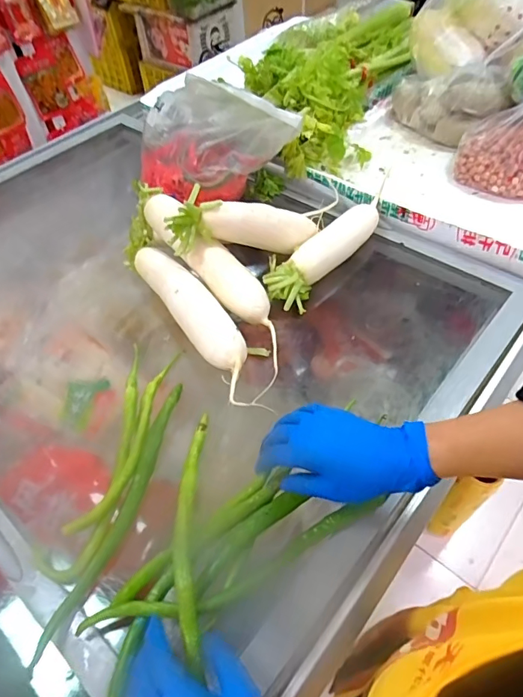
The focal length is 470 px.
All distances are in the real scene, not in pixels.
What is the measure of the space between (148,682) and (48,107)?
7.104ft

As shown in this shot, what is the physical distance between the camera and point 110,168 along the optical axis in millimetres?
1052

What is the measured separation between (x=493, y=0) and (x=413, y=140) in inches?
9.87

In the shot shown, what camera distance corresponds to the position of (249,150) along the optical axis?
753mm

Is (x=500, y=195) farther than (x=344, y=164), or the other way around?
(x=344, y=164)

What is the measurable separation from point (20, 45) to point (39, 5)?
157 mm

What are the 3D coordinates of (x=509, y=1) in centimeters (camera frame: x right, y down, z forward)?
(43.5, -60.8, 82.0)

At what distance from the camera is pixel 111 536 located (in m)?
0.465

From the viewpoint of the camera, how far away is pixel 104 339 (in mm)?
831

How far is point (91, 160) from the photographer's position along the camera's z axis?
1.036 m

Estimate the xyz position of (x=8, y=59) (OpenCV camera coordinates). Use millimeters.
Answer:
(-945, -1077, 1744)

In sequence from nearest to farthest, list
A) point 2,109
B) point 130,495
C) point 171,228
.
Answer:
point 130,495 < point 171,228 < point 2,109

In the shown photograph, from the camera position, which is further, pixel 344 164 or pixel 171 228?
pixel 344 164

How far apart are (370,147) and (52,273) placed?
2.246ft

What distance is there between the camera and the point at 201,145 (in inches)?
28.49

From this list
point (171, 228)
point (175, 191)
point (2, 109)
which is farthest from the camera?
point (2, 109)

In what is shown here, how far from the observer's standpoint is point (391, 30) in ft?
3.380

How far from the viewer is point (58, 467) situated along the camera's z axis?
2.056ft

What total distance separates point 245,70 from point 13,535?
36.06 inches

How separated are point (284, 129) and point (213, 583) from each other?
0.626m

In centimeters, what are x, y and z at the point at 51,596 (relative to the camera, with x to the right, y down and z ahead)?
(-20.0, 23.6, 44.6)

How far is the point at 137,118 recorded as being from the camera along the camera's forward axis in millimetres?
1047

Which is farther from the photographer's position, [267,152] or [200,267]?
[267,152]
